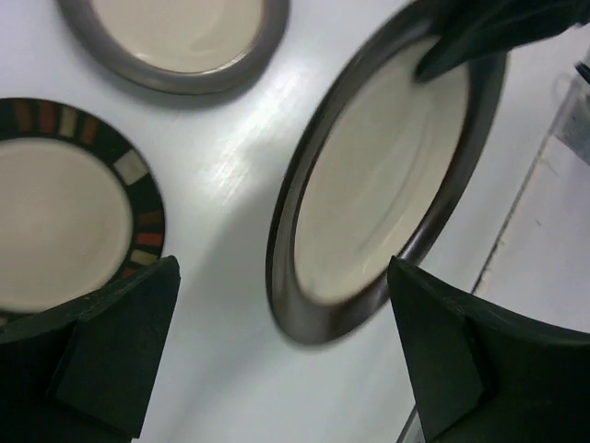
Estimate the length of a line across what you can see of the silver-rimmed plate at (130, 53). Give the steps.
Actual size ≈ 18.3 cm
Edge pixels: (85, 47), (277, 47)
Size in the image = 277 - 85 = 192 px
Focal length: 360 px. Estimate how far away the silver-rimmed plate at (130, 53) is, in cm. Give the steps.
Depth = focal length × actual size / size in the image = 360 × 18.3 / 192 = 34.3 cm
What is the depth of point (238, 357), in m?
0.383
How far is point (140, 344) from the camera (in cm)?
11.4
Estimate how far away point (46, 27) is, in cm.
34.1
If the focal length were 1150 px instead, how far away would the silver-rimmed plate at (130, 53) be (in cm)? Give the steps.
Depth = focal length × actual size / size in the image = 1150 × 18.3 / 192 = 109.6 cm
